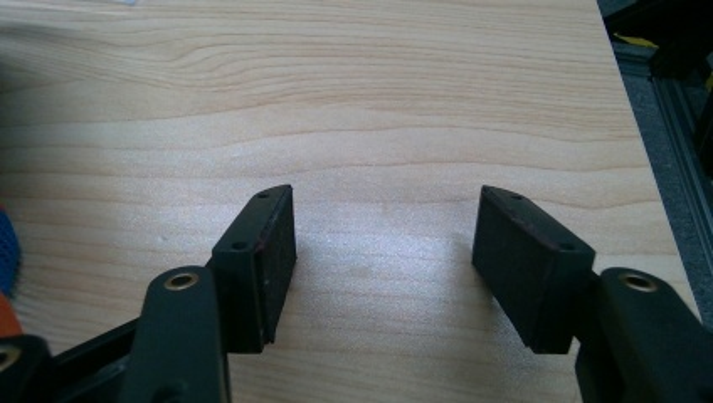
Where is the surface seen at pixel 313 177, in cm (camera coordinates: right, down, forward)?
(-1.4, -0.8, 12.2)

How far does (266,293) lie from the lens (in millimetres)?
69

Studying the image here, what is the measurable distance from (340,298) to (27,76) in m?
0.153

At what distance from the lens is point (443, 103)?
138 mm

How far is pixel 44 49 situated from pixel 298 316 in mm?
157

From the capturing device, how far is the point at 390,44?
0.153 metres

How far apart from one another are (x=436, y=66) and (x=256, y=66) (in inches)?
2.85

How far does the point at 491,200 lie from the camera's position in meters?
0.085

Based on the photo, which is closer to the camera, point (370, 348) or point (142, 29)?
point (370, 348)

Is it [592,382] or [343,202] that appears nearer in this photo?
[592,382]

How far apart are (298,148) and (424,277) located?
2.40 inches

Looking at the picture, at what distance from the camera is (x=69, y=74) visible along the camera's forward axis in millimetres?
145

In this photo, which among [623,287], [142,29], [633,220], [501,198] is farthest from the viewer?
[142,29]

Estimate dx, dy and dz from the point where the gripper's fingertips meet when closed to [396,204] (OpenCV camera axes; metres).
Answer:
(0.004, -0.006, 0.005)

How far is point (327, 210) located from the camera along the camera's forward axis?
116 mm

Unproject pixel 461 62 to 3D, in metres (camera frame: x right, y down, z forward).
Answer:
(0.043, -0.056, 0.148)

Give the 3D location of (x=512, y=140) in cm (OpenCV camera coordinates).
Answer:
(5.5, -2.2, 12.9)

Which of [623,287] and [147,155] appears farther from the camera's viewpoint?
[147,155]

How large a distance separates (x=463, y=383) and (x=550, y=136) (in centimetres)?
9.0

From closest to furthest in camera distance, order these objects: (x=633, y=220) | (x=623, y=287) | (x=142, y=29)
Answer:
(x=623, y=287), (x=633, y=220), (x=142, y=29)

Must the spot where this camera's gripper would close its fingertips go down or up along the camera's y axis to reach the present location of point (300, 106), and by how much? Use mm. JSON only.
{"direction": "up", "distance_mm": 42}

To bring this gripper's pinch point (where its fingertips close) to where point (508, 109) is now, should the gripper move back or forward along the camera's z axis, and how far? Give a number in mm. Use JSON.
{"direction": "forward", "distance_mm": 24}

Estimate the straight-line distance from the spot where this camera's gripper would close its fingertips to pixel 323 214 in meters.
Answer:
0.019

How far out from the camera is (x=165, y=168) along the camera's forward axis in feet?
0.405

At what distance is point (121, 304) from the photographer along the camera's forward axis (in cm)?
10.2

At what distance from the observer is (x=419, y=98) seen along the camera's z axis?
0.139m

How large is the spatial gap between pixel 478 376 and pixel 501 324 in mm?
15
